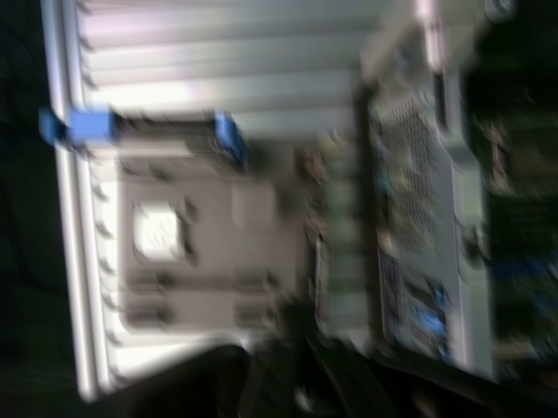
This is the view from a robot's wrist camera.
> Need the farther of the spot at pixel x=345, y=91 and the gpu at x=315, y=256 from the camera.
the spot at pixel x=345, y=91
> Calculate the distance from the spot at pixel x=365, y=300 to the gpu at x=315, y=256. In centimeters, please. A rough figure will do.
12 centimeters
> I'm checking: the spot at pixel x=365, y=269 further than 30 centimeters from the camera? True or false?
true
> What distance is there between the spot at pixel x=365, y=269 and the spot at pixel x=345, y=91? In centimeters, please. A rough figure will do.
19 centimeters
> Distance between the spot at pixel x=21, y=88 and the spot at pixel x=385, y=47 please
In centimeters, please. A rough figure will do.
136 centimeters
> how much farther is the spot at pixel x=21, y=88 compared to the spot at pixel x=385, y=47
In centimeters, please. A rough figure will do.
91 centimeters
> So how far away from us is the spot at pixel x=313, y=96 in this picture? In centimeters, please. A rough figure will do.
37 centimeters
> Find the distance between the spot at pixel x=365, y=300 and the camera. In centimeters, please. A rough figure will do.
37 centimeters
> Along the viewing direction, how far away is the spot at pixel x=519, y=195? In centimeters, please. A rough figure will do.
35 centimeters
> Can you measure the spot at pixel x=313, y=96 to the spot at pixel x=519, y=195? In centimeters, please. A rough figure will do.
24 centimeters
